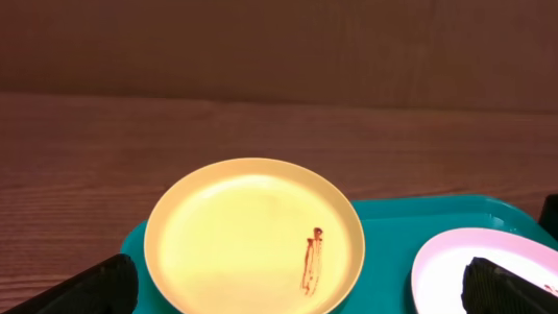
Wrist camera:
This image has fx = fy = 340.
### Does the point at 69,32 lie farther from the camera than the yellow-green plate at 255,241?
yes

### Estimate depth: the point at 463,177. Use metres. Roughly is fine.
0.43 m

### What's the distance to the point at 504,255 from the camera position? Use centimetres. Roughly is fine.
31 cm

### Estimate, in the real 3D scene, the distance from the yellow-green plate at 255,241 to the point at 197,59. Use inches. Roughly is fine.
14 in

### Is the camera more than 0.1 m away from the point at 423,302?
yes

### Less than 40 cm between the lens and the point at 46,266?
yes

